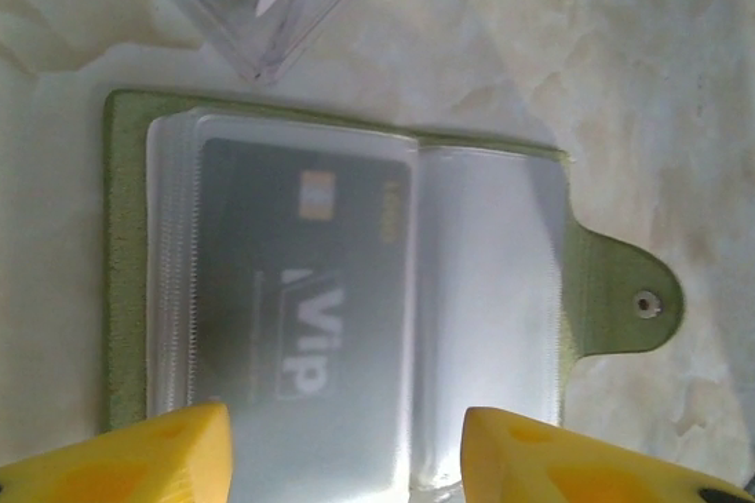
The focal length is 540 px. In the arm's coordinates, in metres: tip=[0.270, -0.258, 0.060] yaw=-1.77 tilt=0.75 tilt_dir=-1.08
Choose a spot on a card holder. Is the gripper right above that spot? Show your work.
Card holder: at (365, 314)
Spot straight below the gripper: (257, 386)
Gap right in the picture ≈ 0.029 m
Gap up in the picture ≈ 0.014 m
Picture right, in the arm's axes = (cos(yaw), sin(yaw)) = (cos(-1.77), sin(-1.77)) = (-0.198, -0.980)
Picture up, in the arm's axes = (-sin(yaw), cos(yaw)) = (0.980, -0.198)
Move = gap right × picture right + gap up × picture up = 0.029 × (-0.198, -0.980) + 0.014 × (0.980, -0.198) = (0.008, -0.031) m
New position = tip + move = (0.270, -0.258) + (0.008, -0.031) = (0.278, -0.289) m
Length of the move = √(0.008² + (-0.031)²) = 0.032 m
Lined up (within 0.02 m)? 0.032 ≥ 0.02, so no
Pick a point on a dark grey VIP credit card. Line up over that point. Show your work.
Dark grey VIP credit card: at (303, 292)
Spot straight below the gripper: (257, 386)
Gap right in the picture ≈ 0.011 m
Gap up in the picture ≈ 0.021 m
Picture right, in the arm's axes = (cos(yaw), sin(yaw)) = (cos(-1.77), sin(-1.77)) = (-0.198, -0.980)
Picture up, in the arm's axes = (-sin(yaw), cos(yaw)) = (0.980, -0.198)
Move = gap right × picture right + gap up × picture up = 0.011 × (-0.198, -0.980) + 0.021 × (0.980, -0.198) = (0.018, -0.015) m
New position = tip + move = (0.270, -0.258) + (0.018, -0.015) = (0.288, -0.273) m
Length of the move = √(0.018² + (-0.015)²) = 0.023 m
Lined up before the move (within 0.02 m)? 0.023 ≥ 0.02, so no
